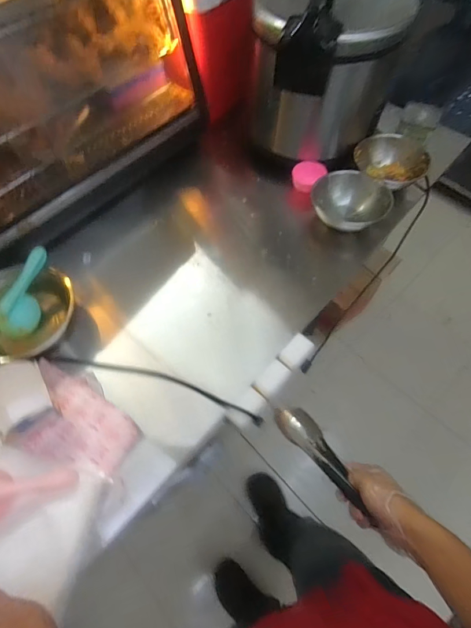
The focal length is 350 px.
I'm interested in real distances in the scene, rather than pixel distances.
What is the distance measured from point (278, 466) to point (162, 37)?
1418 millimetres

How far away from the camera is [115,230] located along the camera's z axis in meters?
1.06

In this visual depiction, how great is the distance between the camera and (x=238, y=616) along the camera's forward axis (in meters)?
1.17

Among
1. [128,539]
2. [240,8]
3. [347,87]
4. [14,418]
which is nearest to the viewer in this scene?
[14,418]

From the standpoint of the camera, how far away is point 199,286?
85.8 centimetres

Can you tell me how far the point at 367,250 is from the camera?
3.199ft

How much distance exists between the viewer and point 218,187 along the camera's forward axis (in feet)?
4.12

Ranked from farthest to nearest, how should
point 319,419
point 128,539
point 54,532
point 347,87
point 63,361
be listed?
point 319,419 → point 128,539 → point 347,87 → point 63,361 → point 54,532

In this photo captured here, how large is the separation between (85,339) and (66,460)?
314 millimetres

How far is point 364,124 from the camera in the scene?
95.1 centimetres

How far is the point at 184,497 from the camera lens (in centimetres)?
135.6

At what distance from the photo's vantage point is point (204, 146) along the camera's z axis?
3.968 ft

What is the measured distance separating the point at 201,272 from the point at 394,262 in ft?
2.28

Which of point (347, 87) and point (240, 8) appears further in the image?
point (240, 8)

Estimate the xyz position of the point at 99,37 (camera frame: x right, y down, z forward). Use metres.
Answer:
(-0.320, -0.651, 0.799)

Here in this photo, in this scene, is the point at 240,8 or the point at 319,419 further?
the point at 319,419

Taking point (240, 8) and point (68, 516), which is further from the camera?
point (240, 8)

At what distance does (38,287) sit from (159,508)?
0.99 meters

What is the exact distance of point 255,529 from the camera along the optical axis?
1.28m

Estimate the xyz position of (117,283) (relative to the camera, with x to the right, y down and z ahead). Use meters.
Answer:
(-0.392, -0.102, 1.137)

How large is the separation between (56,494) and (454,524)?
4.646 ft

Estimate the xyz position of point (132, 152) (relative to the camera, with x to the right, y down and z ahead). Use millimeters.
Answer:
(-282, -438, 932)

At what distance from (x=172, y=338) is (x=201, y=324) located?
0.08 meters
